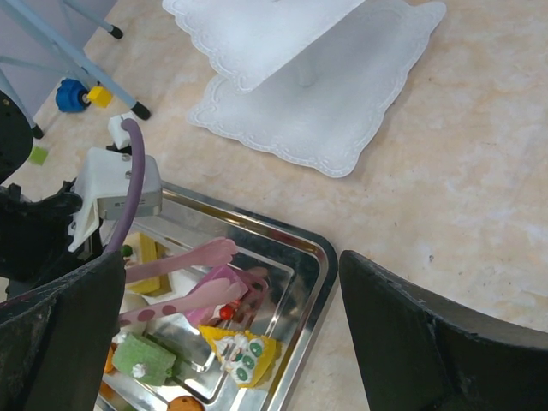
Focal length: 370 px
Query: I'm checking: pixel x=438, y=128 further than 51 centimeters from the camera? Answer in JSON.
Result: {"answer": false}
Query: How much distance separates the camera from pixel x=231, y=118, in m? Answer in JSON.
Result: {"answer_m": 0.487}
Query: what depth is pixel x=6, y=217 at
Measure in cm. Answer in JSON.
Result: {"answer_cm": 22.2}
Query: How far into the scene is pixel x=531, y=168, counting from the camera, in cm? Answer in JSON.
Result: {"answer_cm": 35.2}
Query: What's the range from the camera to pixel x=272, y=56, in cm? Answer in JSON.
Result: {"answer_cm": 32.9}
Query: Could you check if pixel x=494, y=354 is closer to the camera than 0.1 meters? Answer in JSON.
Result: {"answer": true}
